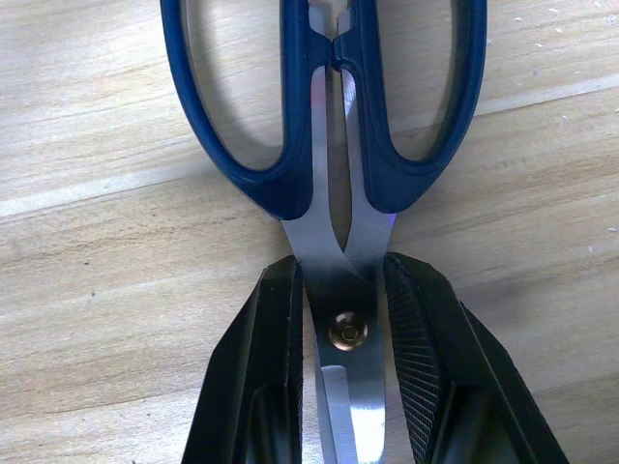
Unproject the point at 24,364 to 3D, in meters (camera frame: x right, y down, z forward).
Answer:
(-0.081, 0.038, 0.108)

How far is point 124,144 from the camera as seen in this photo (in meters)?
0.108

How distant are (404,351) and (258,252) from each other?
0.155ft

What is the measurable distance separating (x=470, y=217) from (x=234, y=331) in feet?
0.242

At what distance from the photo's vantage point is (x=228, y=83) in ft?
0.348

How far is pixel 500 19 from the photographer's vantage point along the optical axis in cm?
10.8

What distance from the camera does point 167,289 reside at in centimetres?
10.8

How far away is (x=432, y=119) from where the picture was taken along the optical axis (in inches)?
4.19

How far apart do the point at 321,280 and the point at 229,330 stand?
1.25 inches

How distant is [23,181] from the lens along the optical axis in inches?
4.23

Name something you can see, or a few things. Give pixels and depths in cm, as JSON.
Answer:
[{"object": "pivot", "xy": [346, 332], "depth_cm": 9.7}]

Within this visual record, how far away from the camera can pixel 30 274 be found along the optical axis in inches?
4.24

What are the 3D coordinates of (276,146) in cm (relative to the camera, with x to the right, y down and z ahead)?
(-0.8, -2.4, 10.5)

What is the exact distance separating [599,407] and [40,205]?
0.171 meters

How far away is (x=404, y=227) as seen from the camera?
0.346 ft
